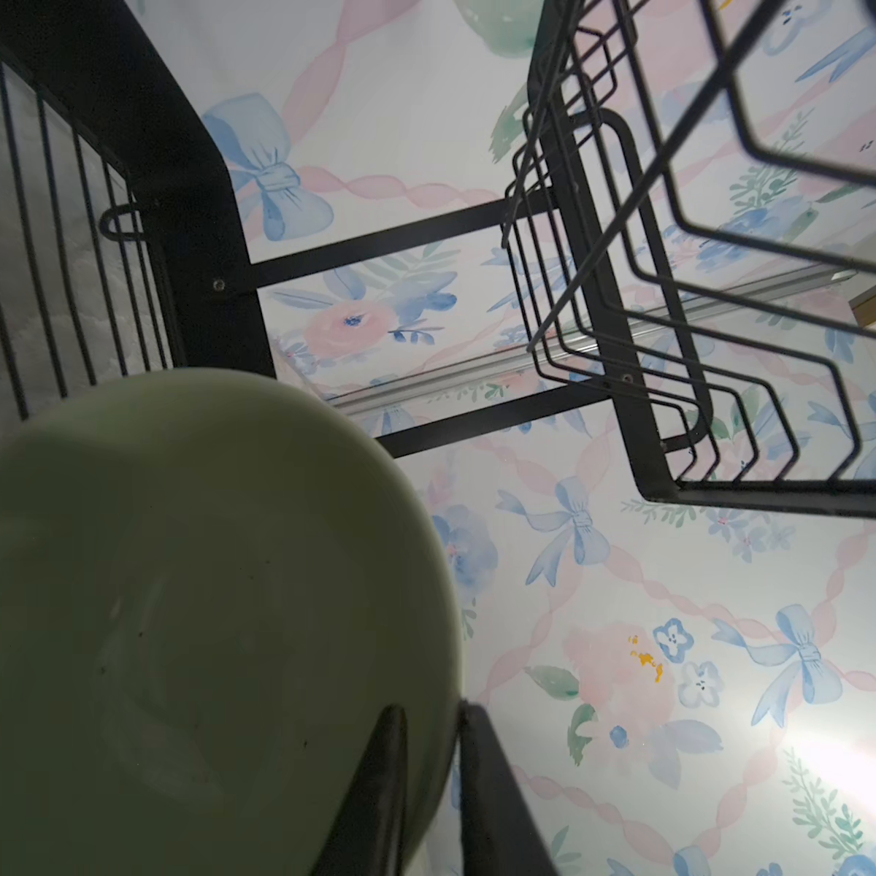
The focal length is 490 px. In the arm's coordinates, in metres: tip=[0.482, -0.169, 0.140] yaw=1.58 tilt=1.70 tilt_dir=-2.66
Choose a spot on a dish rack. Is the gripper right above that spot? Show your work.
Dish rack: at (68, 56)
Going straight down, the gripper lands at: (436, 722)
Offset right in the picture ≈ -0.210 m
Offset up in the picture ≈ 0.073 m
Picture right, in the arm's axes = (cos(yaw), sin(yaw)) = (cos(1.58), sin(1.58)) = (-0.009, 1.000)
Picture up, in the arm's axes = (-sin(yaw), cos(yaw)) = (-1.000, -0.009)
Move = offset right · picture right + offset up · picture up = -0.210 · (-0.009, 1.000) + 0.073 · (-1.000, -0.009) = (-0.071, -0.211) m
Goal = tip + move = (0.482, -0.169) + (-0.071, -0.211) = (0.411, -0.380) m
Distance to move = √((-0.071)² + (-0.211)²) = 0.223 m
Lined up (within 0.02 m)? 0.223 ≥ 0.02, so no
